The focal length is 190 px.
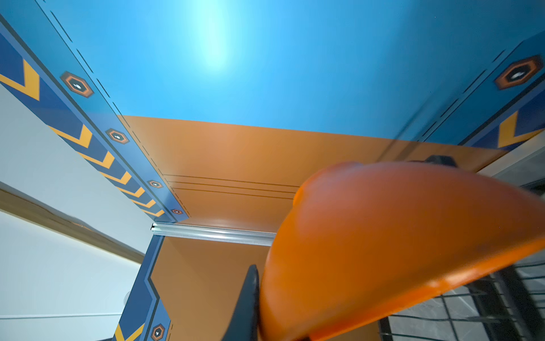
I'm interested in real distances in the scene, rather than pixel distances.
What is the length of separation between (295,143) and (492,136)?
0.36 meters

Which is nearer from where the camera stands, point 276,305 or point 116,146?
point 276,305

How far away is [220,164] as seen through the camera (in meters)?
0.48

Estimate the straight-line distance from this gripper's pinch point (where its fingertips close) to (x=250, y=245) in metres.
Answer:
0.82

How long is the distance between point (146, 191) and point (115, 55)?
0.45 metres

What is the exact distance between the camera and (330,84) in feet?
0.98

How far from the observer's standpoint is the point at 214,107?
1.146ft

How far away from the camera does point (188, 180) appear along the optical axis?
55.7 centimetres

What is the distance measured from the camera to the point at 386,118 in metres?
0.34

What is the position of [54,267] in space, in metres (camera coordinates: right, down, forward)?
(-1.616, 0.733, 1.457)

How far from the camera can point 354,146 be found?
39.8 centimetres

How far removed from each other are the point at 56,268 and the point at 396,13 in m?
2.35

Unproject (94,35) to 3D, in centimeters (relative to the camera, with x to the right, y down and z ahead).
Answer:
(-24.2, -17.1, 26.9)

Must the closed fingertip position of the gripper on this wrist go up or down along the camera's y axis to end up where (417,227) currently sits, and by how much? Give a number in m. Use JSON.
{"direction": "up", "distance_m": 0.035}

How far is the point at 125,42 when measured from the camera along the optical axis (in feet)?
0.90

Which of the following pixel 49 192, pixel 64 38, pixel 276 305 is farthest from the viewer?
pixel 49 192

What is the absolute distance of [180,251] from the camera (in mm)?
835

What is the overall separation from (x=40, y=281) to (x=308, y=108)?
2181 millimetres

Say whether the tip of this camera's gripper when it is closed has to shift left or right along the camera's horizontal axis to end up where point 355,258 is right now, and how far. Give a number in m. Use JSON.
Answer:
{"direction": "right", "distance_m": 0.026}

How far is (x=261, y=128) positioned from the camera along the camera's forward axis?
0.38 metres

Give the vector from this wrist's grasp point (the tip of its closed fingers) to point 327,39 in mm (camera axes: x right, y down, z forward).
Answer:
(82, -204, 155)

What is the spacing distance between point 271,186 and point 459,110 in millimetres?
409

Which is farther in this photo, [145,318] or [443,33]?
[145,318]

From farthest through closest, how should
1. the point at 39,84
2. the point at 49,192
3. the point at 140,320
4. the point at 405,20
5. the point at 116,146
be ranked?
the point at 49,192 > the point at 140,320 > the point at 116,146 > the point at 39,84 > the point at 405,20

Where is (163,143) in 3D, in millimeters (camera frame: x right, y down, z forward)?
(-238, -47, 442)

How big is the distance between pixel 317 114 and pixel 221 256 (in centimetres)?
72.8

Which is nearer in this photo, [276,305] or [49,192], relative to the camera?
[276,305]
